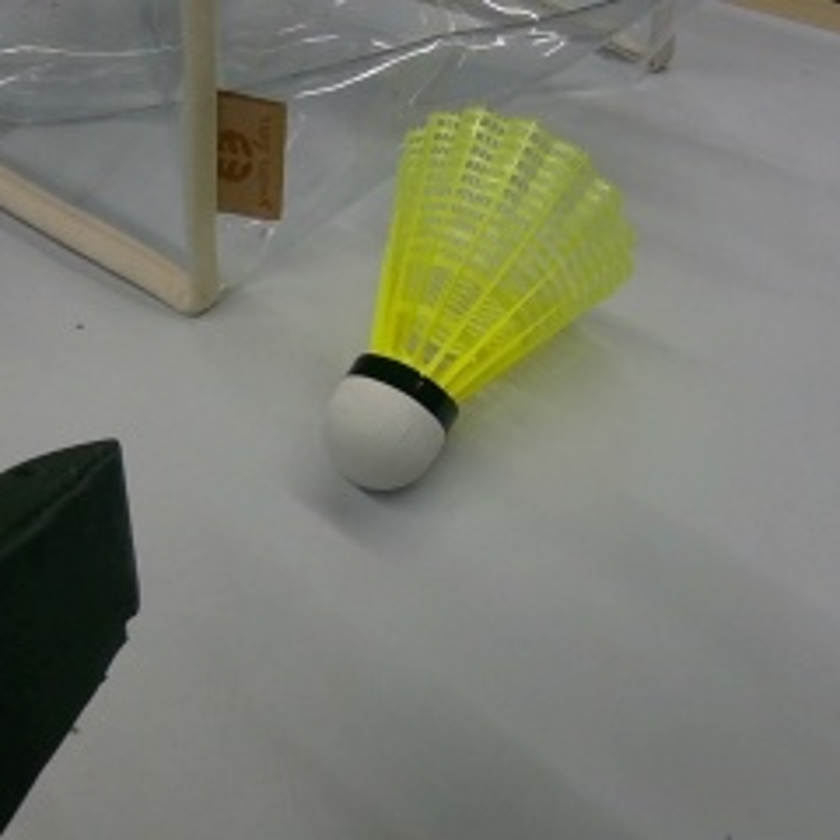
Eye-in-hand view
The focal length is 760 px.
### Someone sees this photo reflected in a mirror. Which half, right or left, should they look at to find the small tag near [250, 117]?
right

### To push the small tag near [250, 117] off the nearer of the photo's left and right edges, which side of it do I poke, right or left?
right

